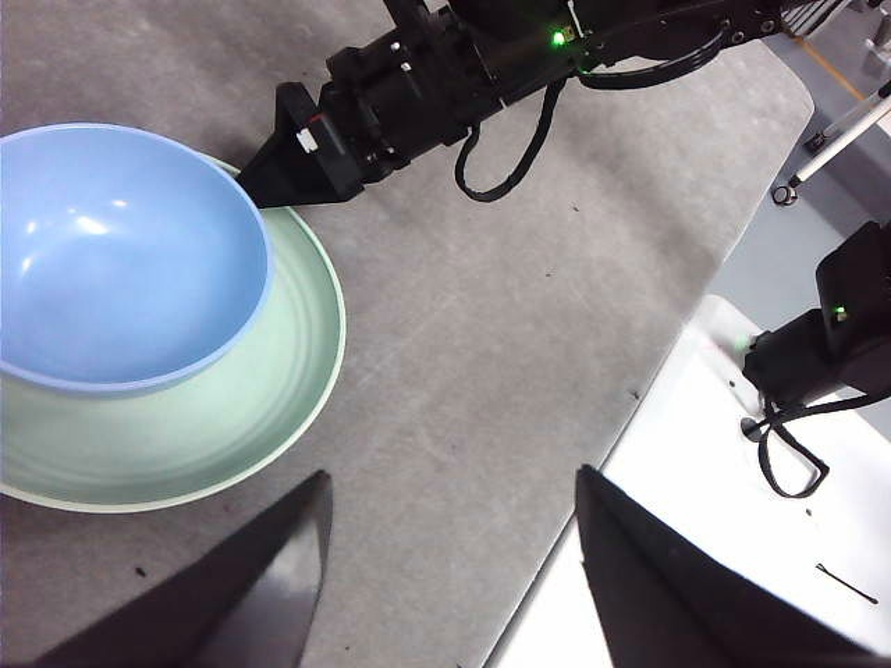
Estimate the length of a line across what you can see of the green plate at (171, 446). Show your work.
True size ≈ 17.1 cm
Edge pixels: (16, 496), (340, 290)
Apparent size = √((340 - 16)² + (496 - 290)²) = 384 px
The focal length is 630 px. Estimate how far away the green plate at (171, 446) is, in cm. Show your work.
Distance from the camera = focal length · true size / apparent size = 630 · 17.1 / 384 = 28.1 cm
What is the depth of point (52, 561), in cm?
26.4
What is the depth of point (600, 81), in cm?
30.7
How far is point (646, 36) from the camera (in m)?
0.283
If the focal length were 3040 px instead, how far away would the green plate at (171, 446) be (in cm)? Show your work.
Distance from the camera = focal length · true size / apparent size = 3040 · 17.1 / 384 = 135.4 cm
